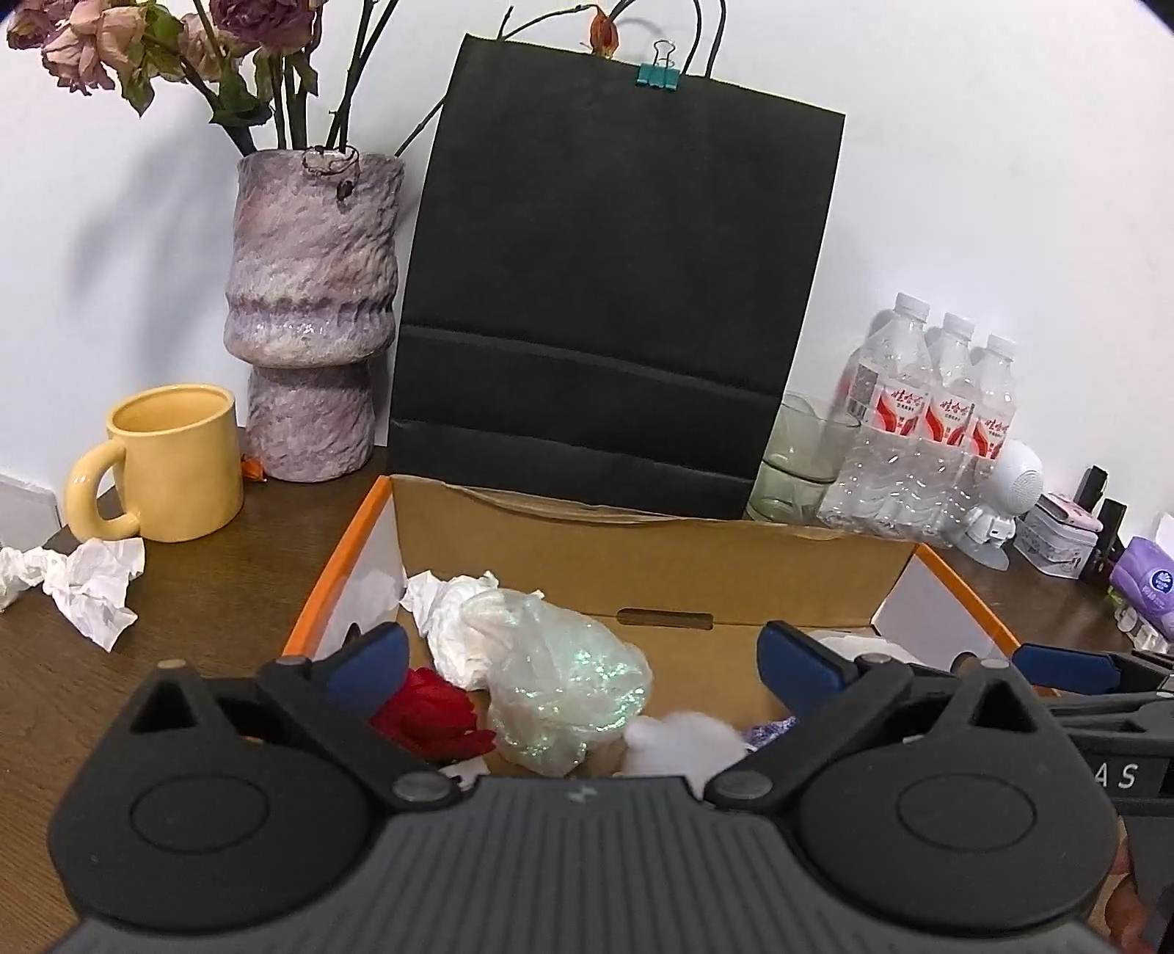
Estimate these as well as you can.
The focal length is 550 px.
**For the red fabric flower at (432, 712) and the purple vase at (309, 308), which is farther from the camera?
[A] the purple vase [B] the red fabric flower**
A

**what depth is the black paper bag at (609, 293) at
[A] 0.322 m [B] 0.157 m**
A

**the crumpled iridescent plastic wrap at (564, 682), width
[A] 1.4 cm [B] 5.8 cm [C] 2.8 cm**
B

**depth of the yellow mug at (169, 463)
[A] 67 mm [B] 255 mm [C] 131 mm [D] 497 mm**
B

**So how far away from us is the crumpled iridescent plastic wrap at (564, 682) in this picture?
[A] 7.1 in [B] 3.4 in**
A

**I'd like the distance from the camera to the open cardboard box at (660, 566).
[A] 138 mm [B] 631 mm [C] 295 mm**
C

